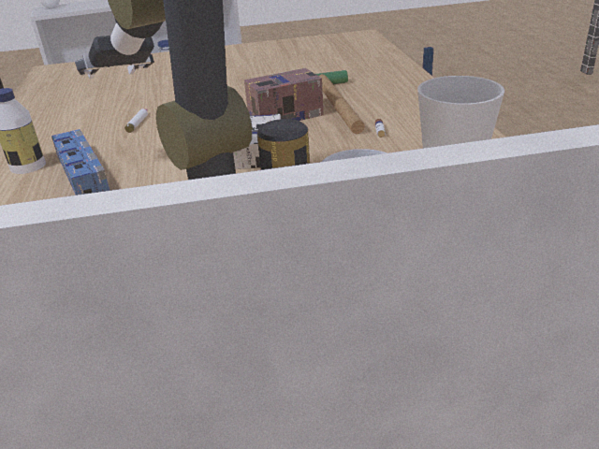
1. Let me know the depth of the bottle at (19, 136). Report lengths in centimetres. Round it.
approx. 92 cm
2. In this picture, how far from the camera is the surface at (522, 253), in centimetres? Round it.
approx. 29 cm
3. Give the depth of the cup at (458, 116) relative to the camera. Report lengths in centimetres. Round it.
approx. 60 cm
4. what is distance of the surface at (91, 155) to the camera
Report lengths in centimetres. Round it.
approx. 91 cm
5. What is the depth value of the box at (285, 94), in centimetres? Round it.
approx. 103 cm
6. How far is the marker at (136, 121) from me, looking through this camera, in centimetres? Round it.
approx. 109 cm
7. Estimate the camera's range to the surface at (297, 79). Report lengths in centimetres. Round it.
approx. 105 cm
